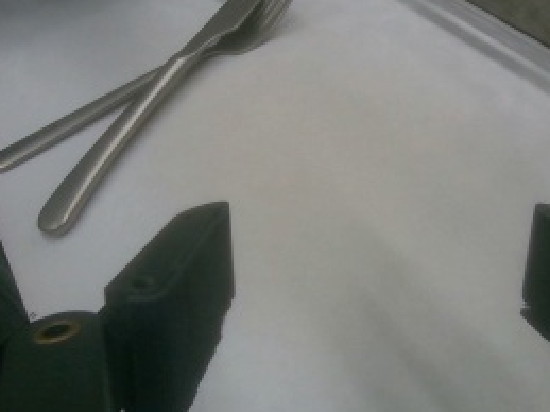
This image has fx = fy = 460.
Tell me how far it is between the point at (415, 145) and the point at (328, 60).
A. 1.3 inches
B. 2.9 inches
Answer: B
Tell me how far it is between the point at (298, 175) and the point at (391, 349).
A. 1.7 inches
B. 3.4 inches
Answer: B
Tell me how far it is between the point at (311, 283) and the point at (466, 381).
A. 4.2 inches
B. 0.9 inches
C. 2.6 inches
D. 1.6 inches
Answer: C
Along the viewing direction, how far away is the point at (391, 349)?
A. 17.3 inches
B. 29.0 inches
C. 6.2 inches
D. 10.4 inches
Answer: C
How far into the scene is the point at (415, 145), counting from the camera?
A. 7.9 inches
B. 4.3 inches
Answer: A
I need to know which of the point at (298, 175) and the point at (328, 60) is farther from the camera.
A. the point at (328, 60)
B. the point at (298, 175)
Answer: A
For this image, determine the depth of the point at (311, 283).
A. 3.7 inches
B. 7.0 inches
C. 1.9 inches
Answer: B
